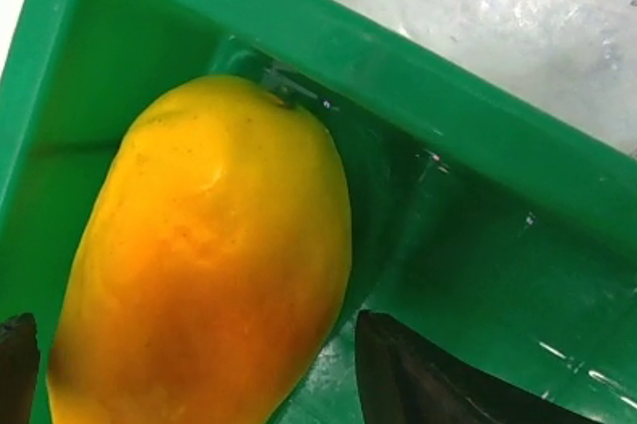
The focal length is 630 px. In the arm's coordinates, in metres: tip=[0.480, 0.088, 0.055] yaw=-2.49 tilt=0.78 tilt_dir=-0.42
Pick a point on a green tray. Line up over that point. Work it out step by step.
Green tray: at (544, 257)
Where the gripper would land: (199, 332)
Offset right in the picture ≈ 0.072 m
Offset up in the picture ≈ 0.017 m
Picture right, in the arm's axes = (cos(yaw), sin(yaw)) = (cos(-2.49), sin(-2.49)) = (-0.795, -0.606)
Picture up, in the arm's axes = (-sin(yaw), cos(yaw)) = (0.606, -0.795)
Move = offset right × picture right + offset up × picture up = 0.072 × (-0.795, -0.606) + 0.017 × (0.606, -0.795) = (-0.047, -0.057) m
Target = tip + move = (0.480, 0.088) + (-0.047, -0.057) = (0.433, 0.031) m
Distance to move = √((-0.047)² + (-0.057)²) = 0.074 m
Already lined up (within 0.02 m)? 0.074 ≥ 0.02, so no
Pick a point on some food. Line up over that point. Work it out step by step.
Food: at (213, 261)
Where the gripper would land: (199, 332)
Offset right in the picture ≈ 0.015 m
Offset up in the picture ≈ 0.023 m
Picture right, in the arm's axes = (cos(yaw), sin(yaw)) = (cos(-2.49), sin(-2.49)) = (-0.795, -0.606)
Picture up, in the arm's axes = (-sin(yaw), cos(yaw)) = (0.606, -0.795)
Move = offset right × picture right + offset up × picture up = 0.015 × (-0.795, -0.606) + 0.023 × (0.606, -0.795) = (0.002, -0.027) m
Target = tip + move = (0.480, 0.088) + (0.002, -0.027) = (0.482, 0.061) m
Distance to move = √(0.002² + (-0.027)²) = 0.027 m
Already lined up (within 0.02 m)? 0.027 ≥ 0.02, so no
